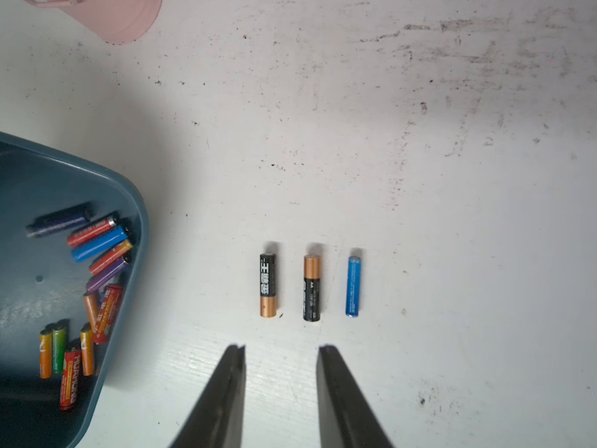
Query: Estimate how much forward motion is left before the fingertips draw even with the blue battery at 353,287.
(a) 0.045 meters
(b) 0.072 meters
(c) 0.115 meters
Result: (c)
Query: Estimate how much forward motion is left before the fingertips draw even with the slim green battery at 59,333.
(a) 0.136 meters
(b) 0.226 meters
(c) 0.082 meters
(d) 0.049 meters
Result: (a)
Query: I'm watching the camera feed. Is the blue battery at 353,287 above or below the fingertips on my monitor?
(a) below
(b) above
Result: (b)
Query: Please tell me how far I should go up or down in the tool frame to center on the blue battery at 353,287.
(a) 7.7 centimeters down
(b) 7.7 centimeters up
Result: (a)
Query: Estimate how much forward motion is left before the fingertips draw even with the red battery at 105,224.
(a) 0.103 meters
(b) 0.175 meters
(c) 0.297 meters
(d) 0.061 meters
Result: (b)
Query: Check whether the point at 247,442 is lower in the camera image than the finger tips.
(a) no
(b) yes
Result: (b)
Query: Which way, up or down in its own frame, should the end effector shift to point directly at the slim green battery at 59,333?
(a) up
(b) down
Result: (b)
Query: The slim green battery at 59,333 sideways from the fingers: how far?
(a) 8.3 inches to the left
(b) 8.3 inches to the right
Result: (a)
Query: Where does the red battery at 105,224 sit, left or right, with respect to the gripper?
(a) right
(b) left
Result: (b)
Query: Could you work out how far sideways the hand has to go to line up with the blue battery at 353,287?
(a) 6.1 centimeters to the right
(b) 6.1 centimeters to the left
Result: (a)
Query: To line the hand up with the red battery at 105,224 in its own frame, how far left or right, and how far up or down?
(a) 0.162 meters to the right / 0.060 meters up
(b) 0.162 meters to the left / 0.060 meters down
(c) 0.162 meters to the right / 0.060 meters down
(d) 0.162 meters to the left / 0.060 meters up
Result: (b)
